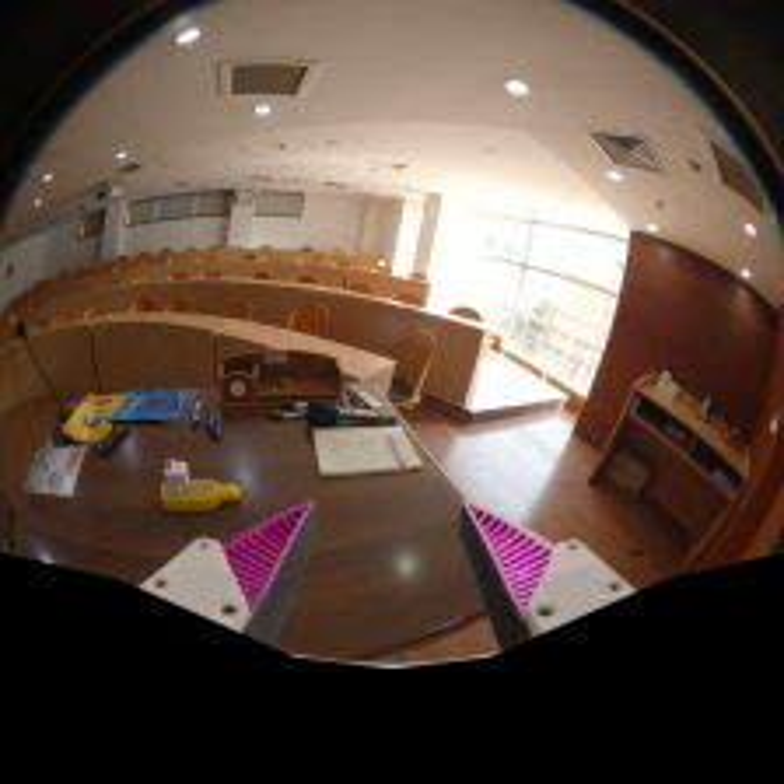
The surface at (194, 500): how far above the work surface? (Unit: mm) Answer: Around 30 mm
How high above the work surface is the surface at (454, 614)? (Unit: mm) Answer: Around 0 mm
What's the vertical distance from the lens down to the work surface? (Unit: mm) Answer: Around 494 mm
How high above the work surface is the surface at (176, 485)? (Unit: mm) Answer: Around 61 mm
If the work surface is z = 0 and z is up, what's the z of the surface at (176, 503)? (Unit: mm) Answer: Around 23 mm
